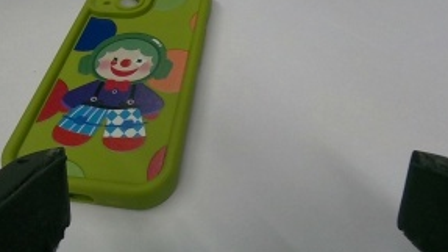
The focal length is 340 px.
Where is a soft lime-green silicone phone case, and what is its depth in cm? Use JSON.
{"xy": [108, 110], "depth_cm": 15.7}
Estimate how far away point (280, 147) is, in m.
0.154
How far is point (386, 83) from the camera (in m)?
0.174
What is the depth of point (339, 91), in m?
0.172
